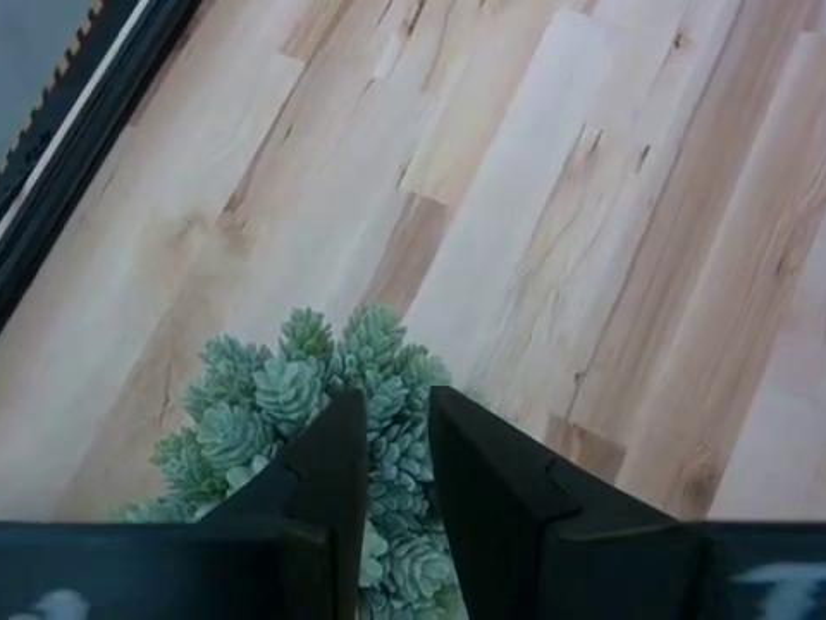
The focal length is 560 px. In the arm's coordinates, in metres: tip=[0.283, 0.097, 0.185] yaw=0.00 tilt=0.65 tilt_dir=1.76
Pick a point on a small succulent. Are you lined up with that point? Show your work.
Small succulent: pixel (303, 388)
Going straight down, the gripper lands at: (409, 442)
Gap right in the picture ≈ -0.033 m
Gap up in the picture ≈ 0.016 m
Picture right, in the arm's axes = (cos(yaw), sin(yaw)) = (cos(0.00), sin(0.00)) = (1.000, 0.000)
Picture up, in the arm's axes = (-sin(yaw), cos(yaw)) = (0.000, 1.000)
Move = gap right × picture right + gap up × picture up = -0.033 × (1.000, 0.000) + 0.016 × (0.000, 1.000) = (-0.033, 0.016) m
New position = tip + move = (0.283, 0.097) + (-0.033, 0.016) = (0.250, 0.113) m
Length of the move = √((-0.033)² + 0.016²) = 0.037 m
Lined up (within 0.02 m)? 0.037 ≥ 0.02, so no
